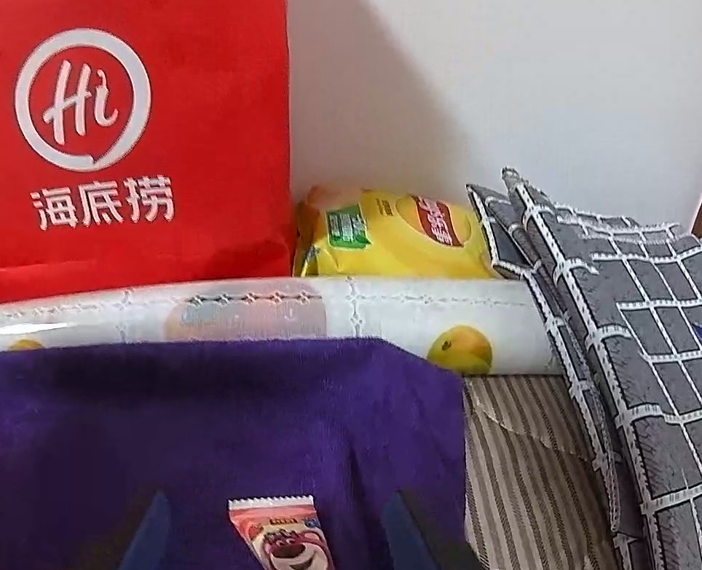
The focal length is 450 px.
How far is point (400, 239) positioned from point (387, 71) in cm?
13.6

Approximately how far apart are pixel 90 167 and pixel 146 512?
0.207 meters

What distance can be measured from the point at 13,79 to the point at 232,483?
25.0 cm

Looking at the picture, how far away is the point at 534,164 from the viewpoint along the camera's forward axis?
1.227 feet

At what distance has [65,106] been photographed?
0.198m

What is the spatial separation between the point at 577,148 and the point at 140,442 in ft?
1.362

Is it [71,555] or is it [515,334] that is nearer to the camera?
[71,555]

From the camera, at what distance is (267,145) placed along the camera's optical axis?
0.228m

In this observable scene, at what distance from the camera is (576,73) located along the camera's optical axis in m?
0.326

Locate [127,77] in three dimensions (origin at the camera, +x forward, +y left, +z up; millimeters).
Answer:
(196, 108, 115)

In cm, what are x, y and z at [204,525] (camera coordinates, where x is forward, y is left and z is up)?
(16.4, 6.1, -10.1)

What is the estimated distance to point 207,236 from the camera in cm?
25.2

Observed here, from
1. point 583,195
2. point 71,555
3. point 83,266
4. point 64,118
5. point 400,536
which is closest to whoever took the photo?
point 400,536

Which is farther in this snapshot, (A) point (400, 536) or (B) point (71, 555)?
(B) point (71, 555)

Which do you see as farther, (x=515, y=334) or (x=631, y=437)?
(x=515, y=334)

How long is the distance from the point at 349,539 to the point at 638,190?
1.413ft

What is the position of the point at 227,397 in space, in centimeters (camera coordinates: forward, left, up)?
(21.9, 6.3, -5.7)

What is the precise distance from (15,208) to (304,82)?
8.75 inches

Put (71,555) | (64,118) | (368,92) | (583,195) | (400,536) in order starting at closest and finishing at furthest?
(400,536) < (71,555) < (64,118) < (368,92) < (583,195)

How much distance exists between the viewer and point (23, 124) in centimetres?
19.8

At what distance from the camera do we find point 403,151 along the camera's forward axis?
0.361 m

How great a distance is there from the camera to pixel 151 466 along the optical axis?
0.604 feet

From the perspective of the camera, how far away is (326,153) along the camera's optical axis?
35.5 cm
